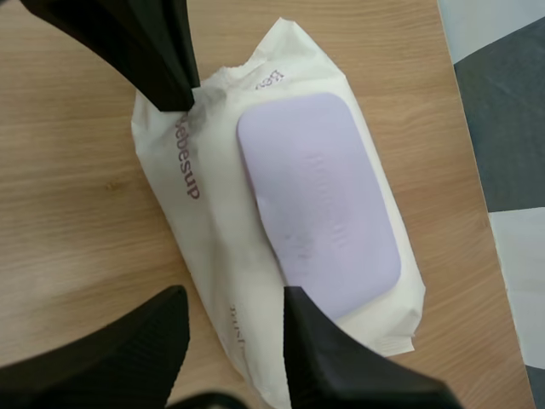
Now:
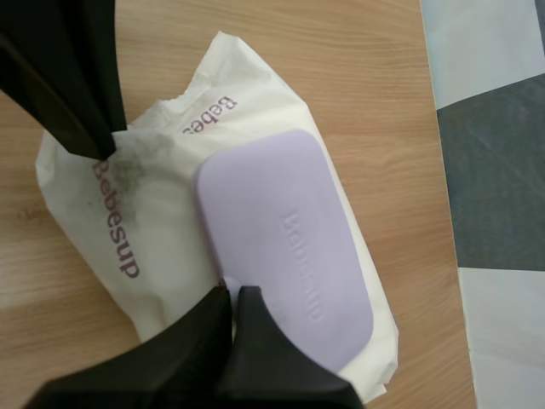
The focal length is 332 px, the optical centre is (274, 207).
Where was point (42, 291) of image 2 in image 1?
[130, 246]
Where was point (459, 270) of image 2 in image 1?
[490, 215]
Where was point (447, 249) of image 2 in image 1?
[475, 195]
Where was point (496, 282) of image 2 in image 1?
[528, 221]
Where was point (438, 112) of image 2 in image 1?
[455, 66]
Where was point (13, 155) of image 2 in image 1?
[96, 140]
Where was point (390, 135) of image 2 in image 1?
[408, 93]
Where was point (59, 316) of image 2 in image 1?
[144, 265]
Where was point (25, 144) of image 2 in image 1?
[104, 131]
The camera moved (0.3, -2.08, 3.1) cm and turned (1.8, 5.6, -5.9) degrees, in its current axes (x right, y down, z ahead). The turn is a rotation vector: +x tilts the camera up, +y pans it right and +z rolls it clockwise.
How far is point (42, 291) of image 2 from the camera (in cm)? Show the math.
Same point in image 1: (130, 246)
Lens distortion: small
Without the rotation = (130, 246) rotated by (-1.8, -5.6, 5.9) degrees = (85, 241)
Disparity in y = 241 − 291 = -50 px
Pixels from centre = 241 − 207 = 34 px
Depth = (focal length × move down − pixels from centre × move ahead) ÷ disparity = (332 × (-2.08) − 34 × 3.1) ÷ (-50) = (-690.56 − 105.4) ÷ (-50) = -795.96 ÷ (-50) = 15.9 cm
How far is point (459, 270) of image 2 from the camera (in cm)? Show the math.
Same point in image 1: (490, 215)
Lens distortion: small
Without the rotation = (490, 215) rotated by (-1.8, -5.6, 5.9) degrees = (445, 244)
Disparity in y = 244 − 270 = -26 px
Pixels from centre = 244 − 207 = 37 px
Depth = (focal length × move down − pixels from centre × move ahead) ÷ disparity = (332 × (-2.08) − 37 × 3.1) ÷ (-26) = (-690.56 − 114.7) ÷ (-26) = -805.26 ÷ (-26) = 31.0 cm
